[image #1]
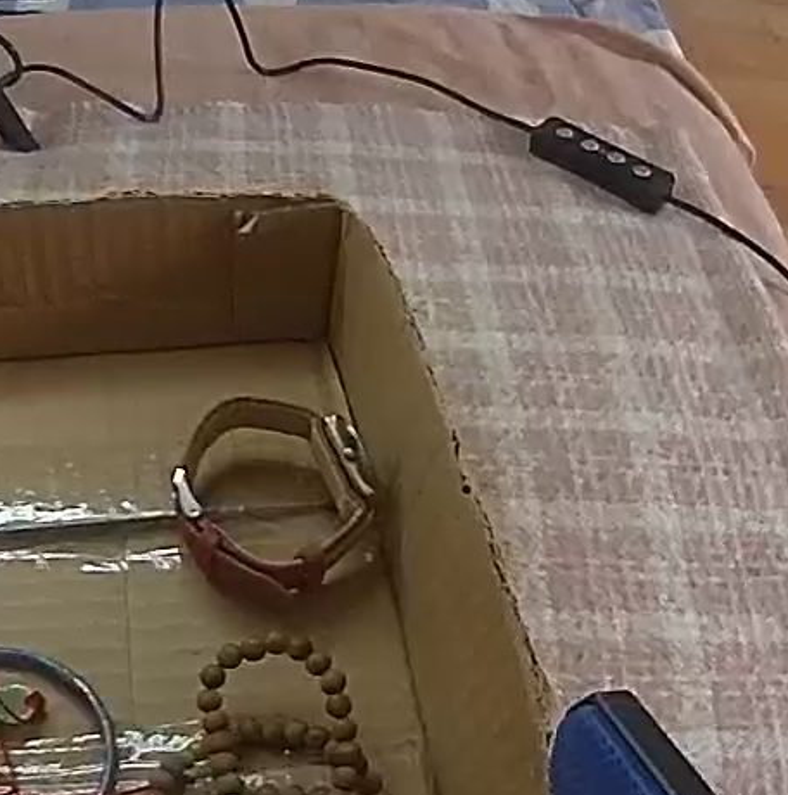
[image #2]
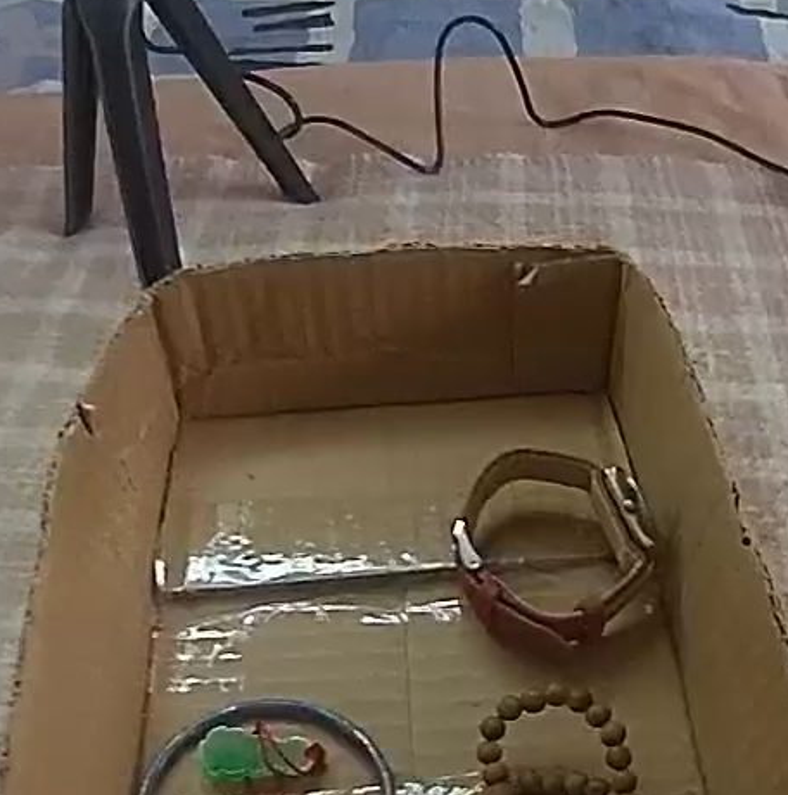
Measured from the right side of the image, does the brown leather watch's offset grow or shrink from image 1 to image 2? shrink
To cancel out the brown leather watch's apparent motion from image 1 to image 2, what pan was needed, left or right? right
